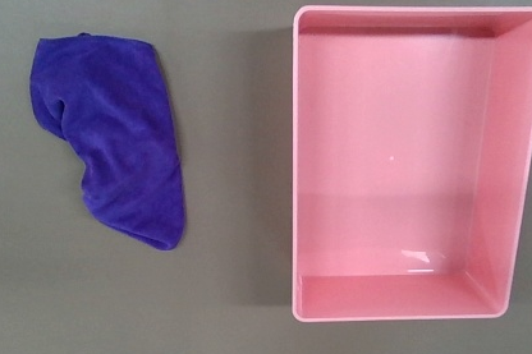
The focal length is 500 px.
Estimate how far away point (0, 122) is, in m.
0.563
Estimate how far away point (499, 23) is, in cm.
50.4
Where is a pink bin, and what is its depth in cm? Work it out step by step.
Location: (416, 100)
Endpoints: (294, 163), (528, 164)
Size in pixels = √((528 − 294)² + (164 − 163)²) = 234 px
Actual size ≈ 25.1 cm
Depth = focal length × actual size / size in pixels = 500 × 25.1 / 234 = 53.6 cm
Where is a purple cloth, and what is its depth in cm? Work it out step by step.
Location: (97, 92)
Endpoints: (89, 34), (122, 231)
Size in pixels = √((122 − 89)² + (231 − 34)²) = 200 px
Actual size ≈ 22.1 cm
Depth = focal length × actual size / size in pixels = 500 × 22.1 / 200 = 55.2 cm
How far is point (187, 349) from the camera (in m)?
0.669
